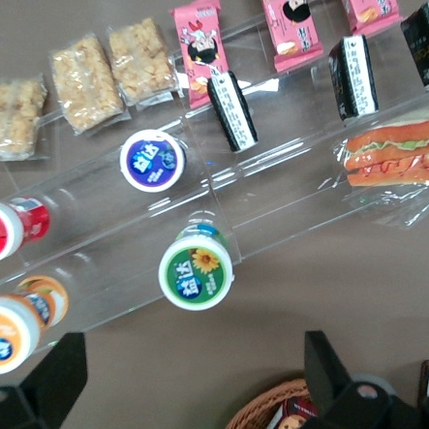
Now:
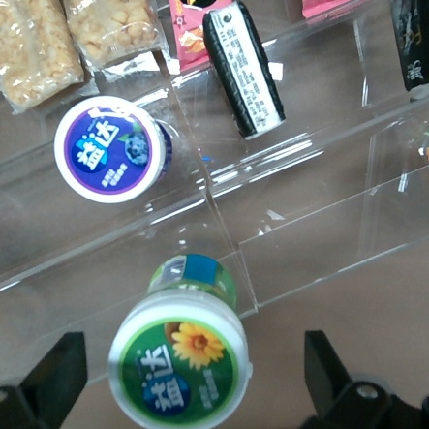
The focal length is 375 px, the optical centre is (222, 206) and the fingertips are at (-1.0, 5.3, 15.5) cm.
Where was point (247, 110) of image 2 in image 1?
[234, 136]
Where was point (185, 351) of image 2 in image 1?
[199, 263]
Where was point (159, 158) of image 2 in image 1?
[181, 165]
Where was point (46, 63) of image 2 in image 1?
[99, 100]
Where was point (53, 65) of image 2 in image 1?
[104, 102]
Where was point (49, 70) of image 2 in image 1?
[101, 105]
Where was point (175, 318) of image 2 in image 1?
[194, 246]
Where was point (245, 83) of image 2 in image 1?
[233, 120]
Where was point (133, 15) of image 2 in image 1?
[158, 69]
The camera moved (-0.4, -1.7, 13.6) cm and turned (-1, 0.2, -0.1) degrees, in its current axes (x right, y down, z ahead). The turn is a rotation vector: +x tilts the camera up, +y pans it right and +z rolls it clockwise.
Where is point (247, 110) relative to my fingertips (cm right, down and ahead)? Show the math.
In image 1: (234, 136)
Lens distortion: small
Corrected for the turn = (234, 136) rotated by (1, -0.2, 0.1) degrees = (233, 129)
Shift in y = 129 - 110 = 19 px
Pixels from centre = 129 - 206 = -77 px
Depth = (focal length * move down - pixels from centre * move ahead) / shift = (375 * (-1.7) - (-77) * 13.6) / 19 = (-637.5 - (-1047.2)) / 19 = 409.7 / 19 = 21.6 cm
Right of the camera = (x - centre x) * depth / focal length = (247 - 222) * 21.6 / 375 = 1.4 cm
Down from the camera = (y - centre y) * depth / focal length = (110 - 206) * 21.6 / 375 = -5.5 cm
From the fingertips = (right, down, depth) - fingertips = (1.4, -5.5, 21.6) - (-1.0, 5.3, 15.5) = (2.4, -10.8, 6.1) cm
Between the fingers? no
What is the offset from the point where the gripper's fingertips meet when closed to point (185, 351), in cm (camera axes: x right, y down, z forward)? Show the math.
In image 1: (199, 263)
Lens distortion: small
Corrected for the turn = (199, 263) rotated by (1, -0.2, 0.1) degrees = (198, 256)
Shift in y = 256 - 351 = -95 px
Pixels from centre = 256 - 206 = 50 px
Depth = (focal length * move down - pixels from centre * move ahead) / shift = (375 * (-1.7) - 50 * 13.6) / (-95) = (-637.5 - 680) / (-95) = -1317.5 / (-95) = 13.9 cm
Right of the camera = (x - centre x) * depth / focal length = (185 - 222) * 13.9 / 375 = -1.4 cm
Down from the camera = (y - centre y) * depth / focal length = (351 - 206) * 13.9 / 375 = 5.4 cm
From the fingertips = (right, down, depth) - fingertips = (-1.4, 5.4, 13.9) - (-1.0, 5.3, 15.5) = (-0.4, 0.1, -1.6) cm
Between the fingers? yes
